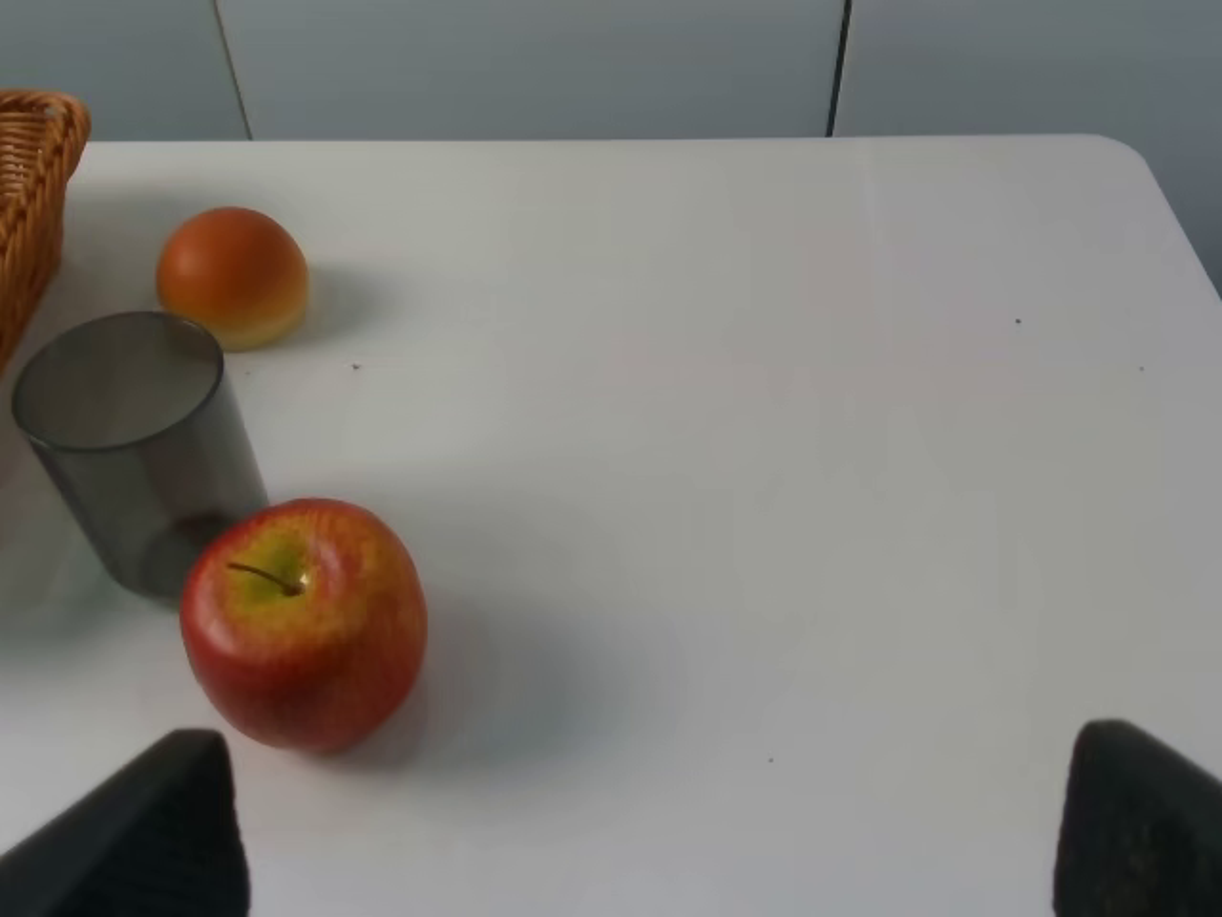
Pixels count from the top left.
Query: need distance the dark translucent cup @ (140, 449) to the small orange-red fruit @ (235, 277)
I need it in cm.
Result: 16.3 cm
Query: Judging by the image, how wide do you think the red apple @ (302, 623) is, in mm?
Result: 73 mm
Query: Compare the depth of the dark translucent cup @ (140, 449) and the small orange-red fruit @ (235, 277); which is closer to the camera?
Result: The dark translucent cup
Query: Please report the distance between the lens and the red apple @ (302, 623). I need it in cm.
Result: 35.9 cm
